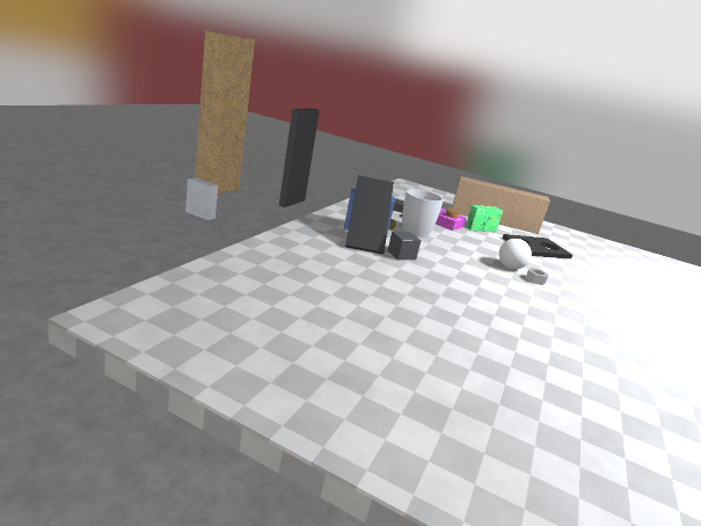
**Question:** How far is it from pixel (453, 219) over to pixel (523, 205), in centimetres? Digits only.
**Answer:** 20.7

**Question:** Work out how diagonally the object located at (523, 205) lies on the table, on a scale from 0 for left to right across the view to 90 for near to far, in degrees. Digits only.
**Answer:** 14

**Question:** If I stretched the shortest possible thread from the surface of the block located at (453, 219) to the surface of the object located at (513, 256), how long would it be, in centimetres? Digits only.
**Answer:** 14.9

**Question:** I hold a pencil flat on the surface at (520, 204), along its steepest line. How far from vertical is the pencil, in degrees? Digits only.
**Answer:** 0

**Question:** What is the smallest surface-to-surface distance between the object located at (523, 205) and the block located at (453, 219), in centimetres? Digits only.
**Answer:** 7.3

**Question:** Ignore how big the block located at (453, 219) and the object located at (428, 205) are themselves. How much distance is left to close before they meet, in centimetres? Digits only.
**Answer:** 6.2

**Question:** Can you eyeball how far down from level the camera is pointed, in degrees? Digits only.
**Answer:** 23

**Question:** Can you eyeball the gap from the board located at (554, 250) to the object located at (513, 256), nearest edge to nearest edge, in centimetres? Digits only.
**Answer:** 7.6

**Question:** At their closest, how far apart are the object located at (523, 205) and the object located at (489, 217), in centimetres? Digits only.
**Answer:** 5.4

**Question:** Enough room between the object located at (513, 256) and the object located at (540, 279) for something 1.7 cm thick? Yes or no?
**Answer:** no

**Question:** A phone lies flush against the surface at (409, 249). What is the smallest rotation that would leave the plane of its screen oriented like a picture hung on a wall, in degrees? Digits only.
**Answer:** 0

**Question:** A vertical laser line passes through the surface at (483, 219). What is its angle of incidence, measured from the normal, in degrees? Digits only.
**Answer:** 90

